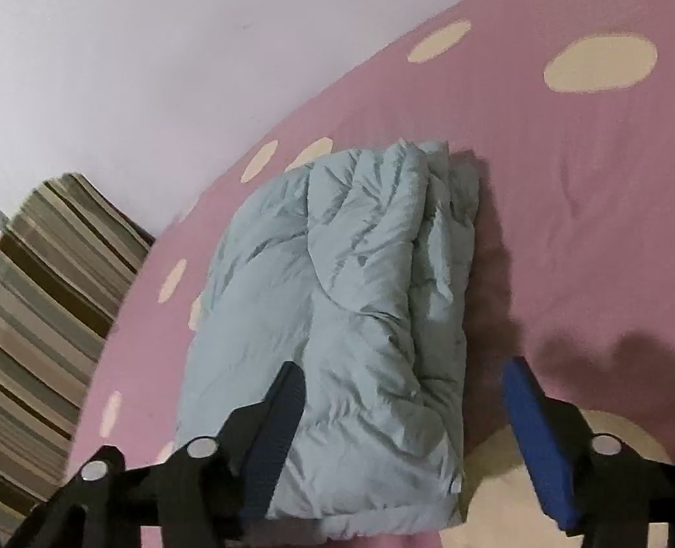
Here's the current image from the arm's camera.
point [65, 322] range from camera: 91.0 cm
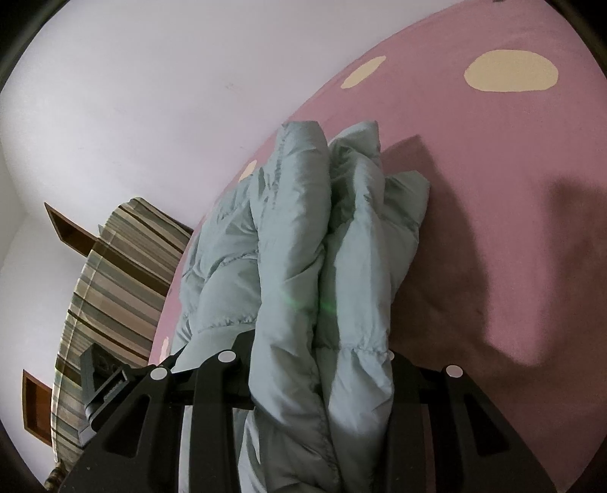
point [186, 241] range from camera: 108.0 cm
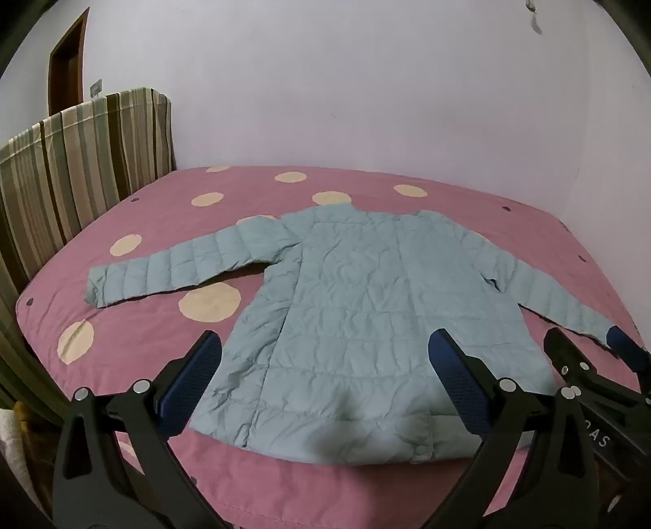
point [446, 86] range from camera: 61.6 cm
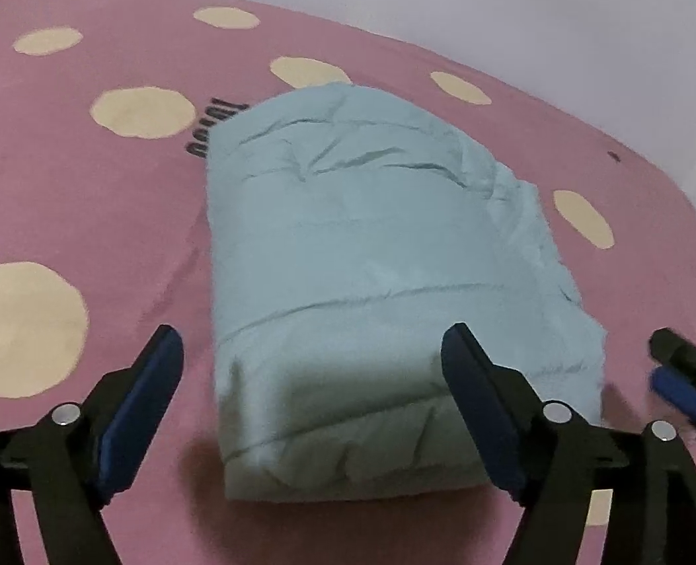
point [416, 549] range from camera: 16.3 cm
